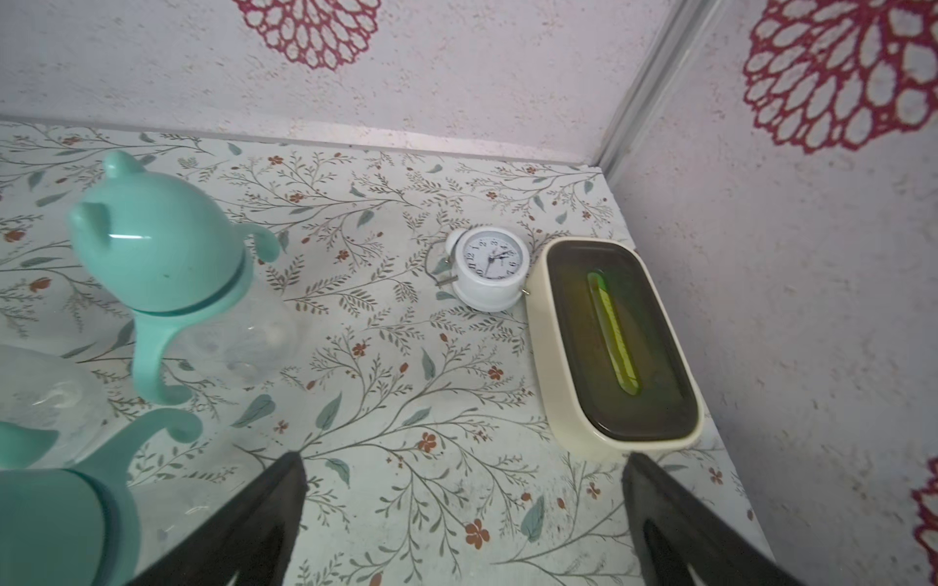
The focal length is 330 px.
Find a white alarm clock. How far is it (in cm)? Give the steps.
Pixel: (490, 259)
Opposite edges: (483, 226), (496, 311)
Span in the image = √((496 - 483)² + (311 - 226)²) = 86 px
True span ≈ 9.2 cm
Depth = focal length · true span / span in the image = 330 · 9.2 / 86 = 35.3 cm
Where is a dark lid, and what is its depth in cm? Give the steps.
Pixel: (652, 413)
Opposite edges: (591, 240), (649, 441)
Span in the image = √((649 - 591)² + (441 - 240)²) = 209 px
True span ≈ 18.4 cm
Depth = focal length · true span / span in the image = 330 · 18.4 / 209 = 29.1 cm
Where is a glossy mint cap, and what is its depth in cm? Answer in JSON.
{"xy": [158, 242], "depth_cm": 16.0}
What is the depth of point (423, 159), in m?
0.499
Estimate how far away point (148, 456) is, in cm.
25.6
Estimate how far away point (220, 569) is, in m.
0.065
